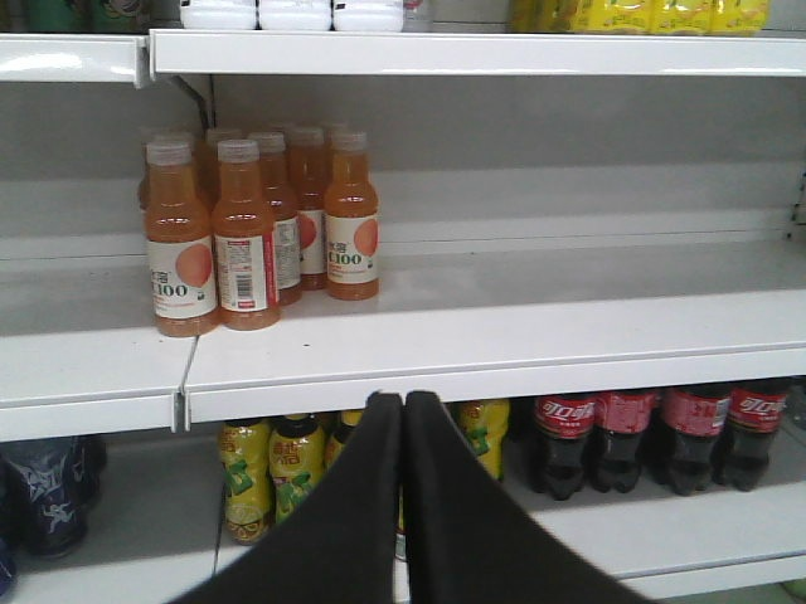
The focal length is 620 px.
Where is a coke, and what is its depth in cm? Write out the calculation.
Location: (760, 399)
Edges: (726, 424), (774, 437)
Size in pixels = √((774 - 726)² + (437 - 424)²) = 50 px
Actual size ≈ 6.5 cm
Depth = focal length × actual size / size in pixels = 620 × 6.5 / 50 = 80.6 cm
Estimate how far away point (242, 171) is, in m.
0.625
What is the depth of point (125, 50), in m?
0.446
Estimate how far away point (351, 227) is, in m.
0.719
